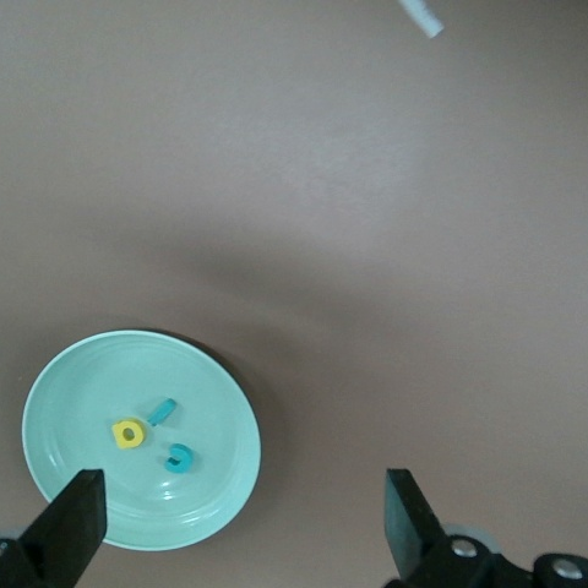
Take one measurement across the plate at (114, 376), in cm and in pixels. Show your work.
Real size ≈ 19.7 cm
Opposite edges: (45, 366), (239, 509)
Size in pixels = √((239 - 45)² + (509 - 366)²) = 241 px
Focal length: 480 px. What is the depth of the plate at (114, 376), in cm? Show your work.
Depth = focal length × real size / size in pixels = 480 × 19.7 / 241 = 39.2 cm
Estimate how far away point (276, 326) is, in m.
0.391
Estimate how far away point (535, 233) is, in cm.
36.6
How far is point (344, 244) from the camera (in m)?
0.374
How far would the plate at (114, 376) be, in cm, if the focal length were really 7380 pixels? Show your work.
Depth = focal length × real size / size in pixels = 7380 × 19.7 / 241 = 603.3 cm
